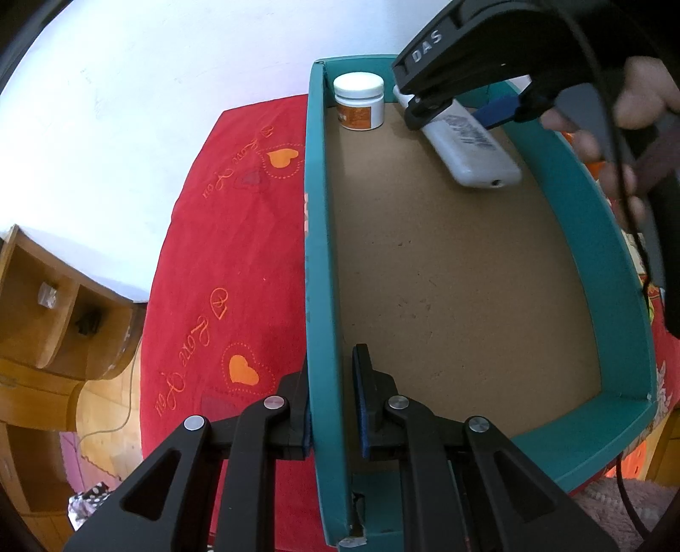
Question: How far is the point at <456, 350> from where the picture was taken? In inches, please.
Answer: 4.9 inches

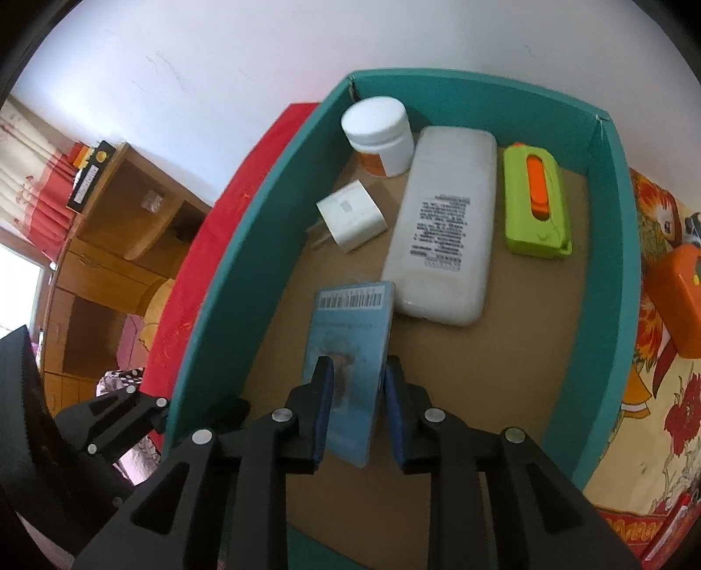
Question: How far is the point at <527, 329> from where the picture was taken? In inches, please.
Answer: 4.6 inches

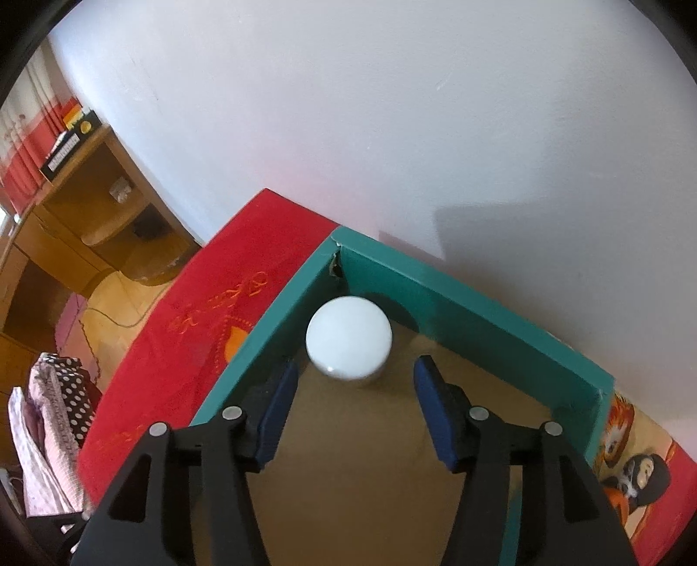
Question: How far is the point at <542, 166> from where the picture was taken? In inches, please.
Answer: 3.1 inches

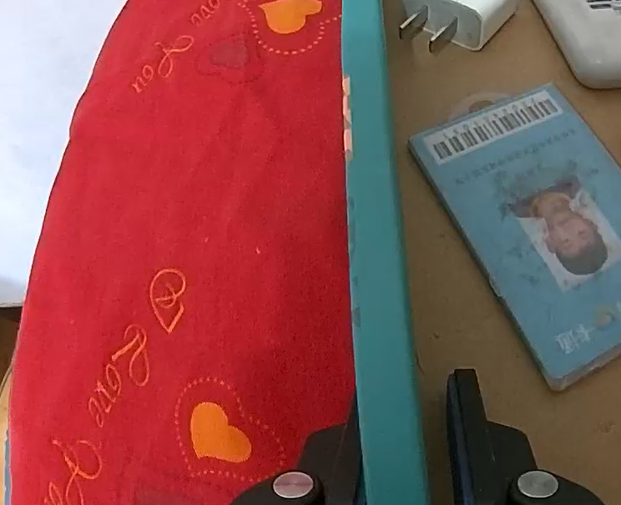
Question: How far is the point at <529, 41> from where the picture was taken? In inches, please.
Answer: 6.6 inches

